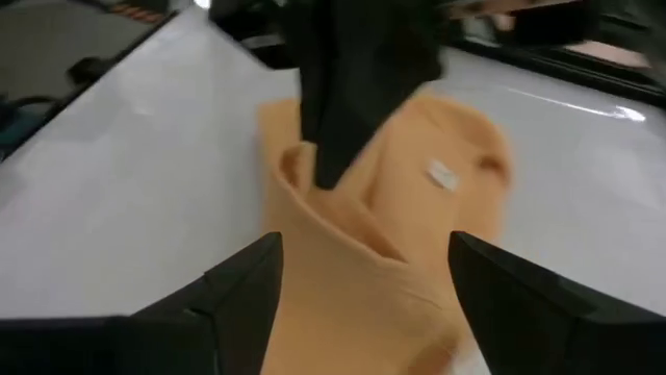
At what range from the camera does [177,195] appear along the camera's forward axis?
0.919 feet

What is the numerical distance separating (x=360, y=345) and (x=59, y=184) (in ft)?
0.868

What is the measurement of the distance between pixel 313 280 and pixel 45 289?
179 mm

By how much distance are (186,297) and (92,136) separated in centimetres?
31.0

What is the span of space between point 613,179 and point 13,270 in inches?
22.73

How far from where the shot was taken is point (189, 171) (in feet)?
0.972

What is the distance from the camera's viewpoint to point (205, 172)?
11.75 inches

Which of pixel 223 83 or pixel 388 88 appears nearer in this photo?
pixel 388 88

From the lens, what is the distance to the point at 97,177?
277mm

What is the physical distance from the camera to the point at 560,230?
332 millimetres

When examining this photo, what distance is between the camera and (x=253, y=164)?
0.313 m

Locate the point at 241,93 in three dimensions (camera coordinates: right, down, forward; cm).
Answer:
(-10.1, -10.6, 36.9)

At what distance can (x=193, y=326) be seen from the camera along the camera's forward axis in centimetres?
5.2

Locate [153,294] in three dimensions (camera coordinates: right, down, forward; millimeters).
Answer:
(-125, 72, 232)

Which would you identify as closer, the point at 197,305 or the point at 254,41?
the point at 197,305

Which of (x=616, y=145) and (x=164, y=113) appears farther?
(x=616, y=145)

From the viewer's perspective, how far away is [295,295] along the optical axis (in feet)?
0.761
